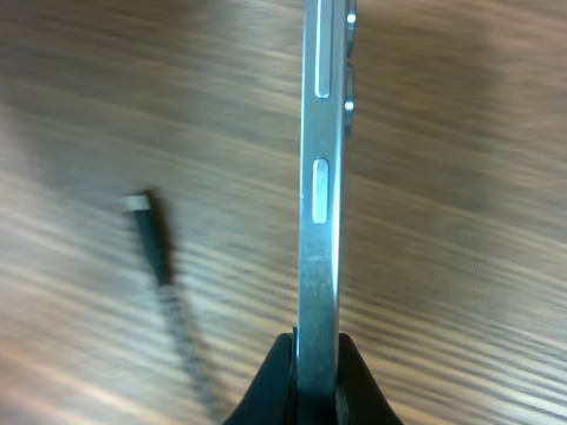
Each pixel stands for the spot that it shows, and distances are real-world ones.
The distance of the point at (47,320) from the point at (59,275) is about 2.8 centimetres.
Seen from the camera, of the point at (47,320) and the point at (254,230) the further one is the point at (47,320).
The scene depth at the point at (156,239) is 16.3 centimetres.
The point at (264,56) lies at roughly 13.6 centimetres from the camera.
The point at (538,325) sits 13.2 centimetres from the camera.
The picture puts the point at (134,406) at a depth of 19.8 centimetres.
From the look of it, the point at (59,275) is 18.8 centimetres from the camera.
